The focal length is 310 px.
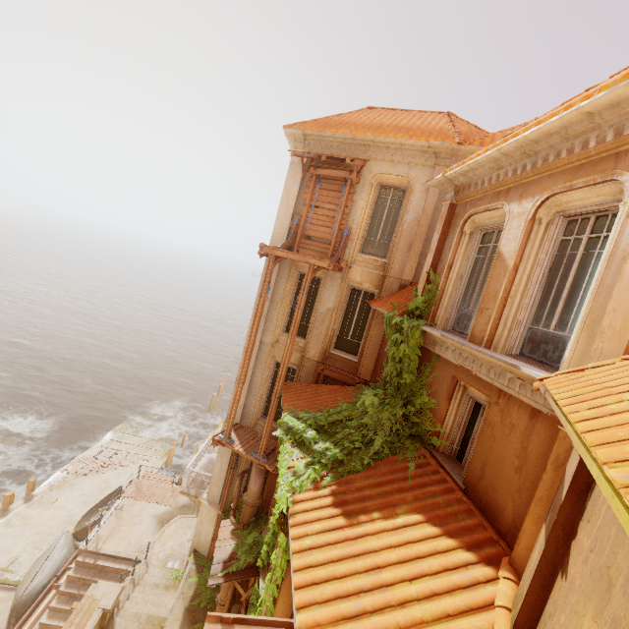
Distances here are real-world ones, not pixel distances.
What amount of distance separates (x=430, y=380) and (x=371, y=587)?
446 centimetres

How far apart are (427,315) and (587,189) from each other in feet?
13.6

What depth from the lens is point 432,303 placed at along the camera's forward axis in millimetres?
8234

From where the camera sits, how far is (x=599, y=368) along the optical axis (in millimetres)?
3506

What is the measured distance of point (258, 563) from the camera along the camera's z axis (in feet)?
30.7

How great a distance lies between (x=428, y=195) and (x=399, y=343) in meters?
5.42

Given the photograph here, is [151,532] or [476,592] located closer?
[476,592]

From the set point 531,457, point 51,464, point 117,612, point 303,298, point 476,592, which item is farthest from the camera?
point 51,464

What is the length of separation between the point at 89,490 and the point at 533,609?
30.6 m

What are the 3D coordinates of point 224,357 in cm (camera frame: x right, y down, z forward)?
(-2009, 955, 7025)

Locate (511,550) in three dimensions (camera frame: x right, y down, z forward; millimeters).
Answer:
(2859, 3429, 4562)

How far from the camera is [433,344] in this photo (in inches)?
303

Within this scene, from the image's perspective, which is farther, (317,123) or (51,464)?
(51,464)

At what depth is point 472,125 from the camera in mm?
12758

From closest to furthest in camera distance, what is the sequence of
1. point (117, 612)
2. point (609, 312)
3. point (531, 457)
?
point (609, 312) → point (531, 457) → point (117, 612)

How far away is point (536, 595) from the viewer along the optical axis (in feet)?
11.4

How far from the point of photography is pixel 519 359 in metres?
5.54

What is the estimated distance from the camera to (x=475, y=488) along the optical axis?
18.3ft

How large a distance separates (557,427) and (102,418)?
44.8m

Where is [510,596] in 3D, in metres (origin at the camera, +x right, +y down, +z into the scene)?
(2.46, 3.54, 3.95)

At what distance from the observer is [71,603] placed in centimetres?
1379

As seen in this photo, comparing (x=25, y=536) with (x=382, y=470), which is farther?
(x=25, y=536)

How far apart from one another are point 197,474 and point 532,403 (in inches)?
553
